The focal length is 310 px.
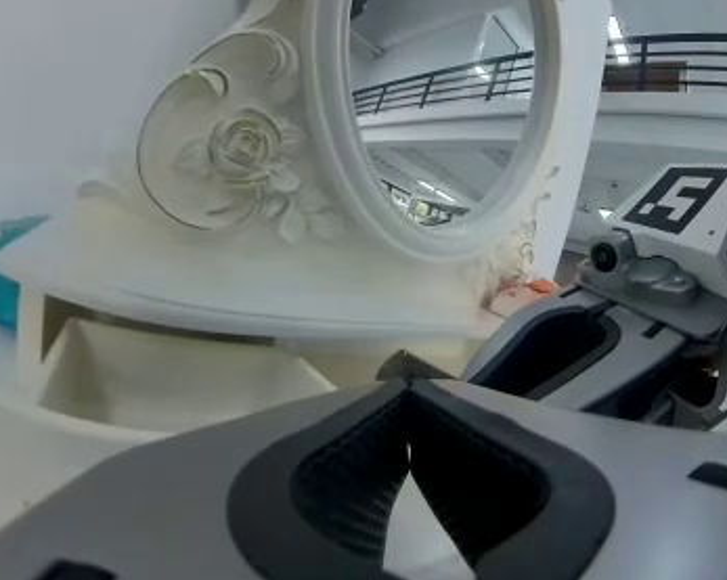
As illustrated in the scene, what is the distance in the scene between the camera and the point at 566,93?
0.49m

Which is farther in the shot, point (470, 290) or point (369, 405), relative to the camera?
point (470, 290)

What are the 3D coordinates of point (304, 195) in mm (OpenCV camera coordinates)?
(-60, -93, 305)

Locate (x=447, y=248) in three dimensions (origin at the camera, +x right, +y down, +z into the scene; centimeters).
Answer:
(11.8, -5.8, 43.3)

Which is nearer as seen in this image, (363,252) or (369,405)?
(369,405)

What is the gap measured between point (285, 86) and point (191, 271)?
183 millimetres

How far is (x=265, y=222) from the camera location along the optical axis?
0.29 meters

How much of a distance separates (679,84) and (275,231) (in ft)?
11.89

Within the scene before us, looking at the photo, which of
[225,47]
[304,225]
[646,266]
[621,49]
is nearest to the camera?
[646,266]

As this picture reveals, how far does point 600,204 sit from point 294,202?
4.79 metres

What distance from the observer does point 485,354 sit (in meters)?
0.17

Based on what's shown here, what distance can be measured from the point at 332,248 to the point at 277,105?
15.7 centimetres

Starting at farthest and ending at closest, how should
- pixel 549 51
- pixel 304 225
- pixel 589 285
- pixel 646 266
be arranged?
pixel 549 51 > pixel 304 225 > pixel 589 285 > pixel 646 266

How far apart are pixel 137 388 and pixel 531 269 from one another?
2.019 feet

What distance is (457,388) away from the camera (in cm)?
11.0

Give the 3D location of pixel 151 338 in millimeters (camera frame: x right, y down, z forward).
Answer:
(-122, 31, 171)

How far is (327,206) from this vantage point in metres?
0.32

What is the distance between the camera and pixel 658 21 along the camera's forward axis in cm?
190.4

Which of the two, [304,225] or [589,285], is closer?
[589,285]

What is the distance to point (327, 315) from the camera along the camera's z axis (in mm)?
228

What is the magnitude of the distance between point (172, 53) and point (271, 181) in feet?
0.50

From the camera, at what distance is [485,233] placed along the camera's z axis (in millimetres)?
477

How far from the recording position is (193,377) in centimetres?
18.5
